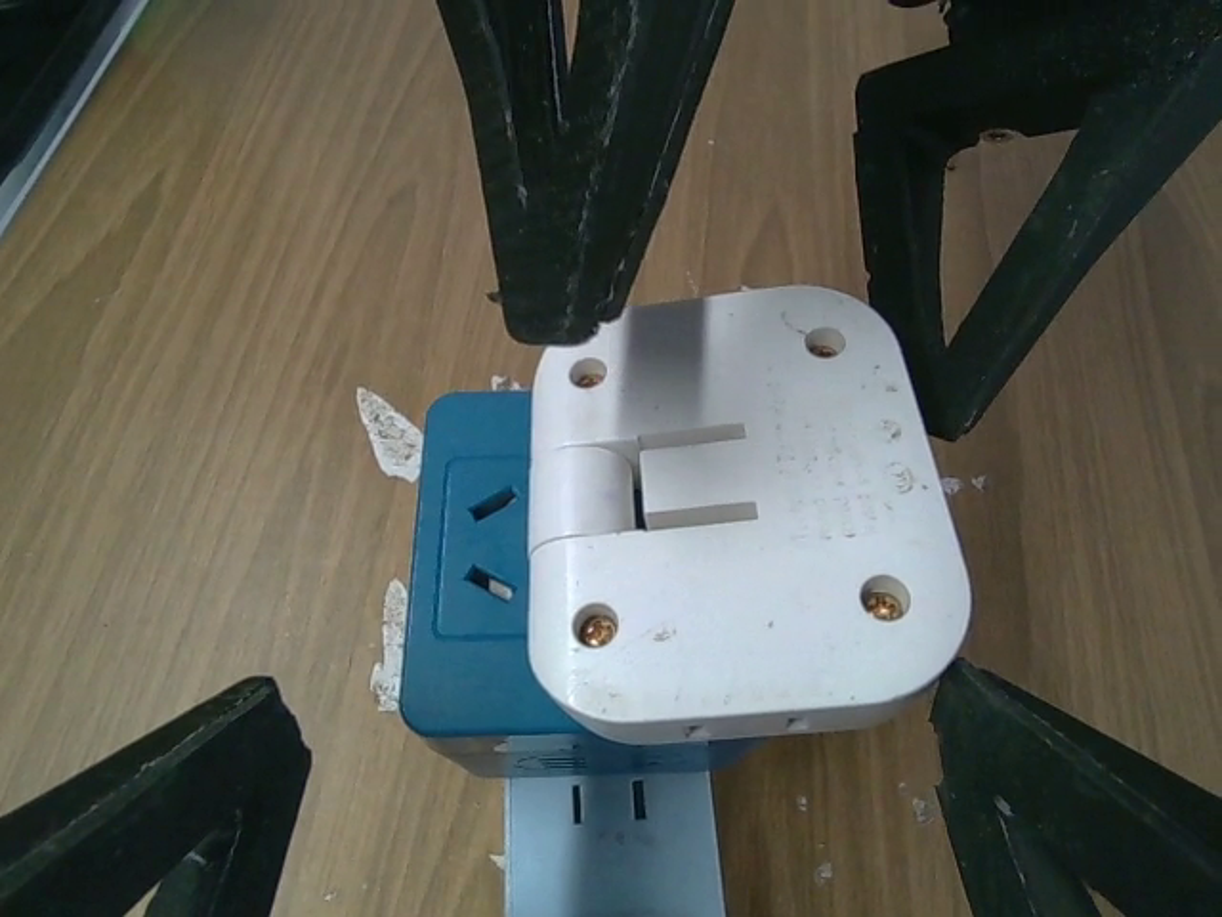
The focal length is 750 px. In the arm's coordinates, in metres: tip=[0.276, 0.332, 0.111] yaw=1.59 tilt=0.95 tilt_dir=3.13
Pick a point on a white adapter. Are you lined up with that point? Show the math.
White adapter: pixel (749, 572)
Going straight down, the gripper lands at: (617, 718)
Error right in the picture ~ 0.016 m
Error up in the picture ~ 0.017 m
Picture right, in the arm's axes = (cos(yaw), sin(yaw)) = (cos(1.59), sin(1.59)) = (-0.019, 1.000)
Picture up, in the arm's axes = (-sin(yaw), cos(yaw)) = (-1.000, -0.019)
Move = error right * picture right + error up * picture up = 0.016 * (-0.019, 1.000) + 0.017 * (-1.000, -0.019) = (-0.017, 0.016) m
New position = tip + move = (0.276, 0.332) + (-0.017, 0.016) = (0.259, 0.348) m
Distance to move = sqrt((-0.017)**2 + 0.016**2) = 0.023 m
Lined up (within 0.02 m)? 0.023 >= 0.02, so no
